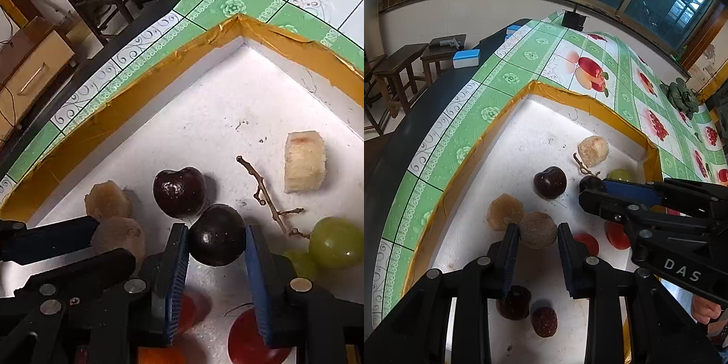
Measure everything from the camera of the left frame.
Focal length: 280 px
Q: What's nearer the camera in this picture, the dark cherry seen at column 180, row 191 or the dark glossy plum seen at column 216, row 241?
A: The dark glossy plum
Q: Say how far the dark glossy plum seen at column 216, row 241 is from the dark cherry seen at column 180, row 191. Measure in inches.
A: 1.6 inches
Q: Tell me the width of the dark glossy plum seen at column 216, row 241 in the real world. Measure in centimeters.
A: 2.4 centimeters
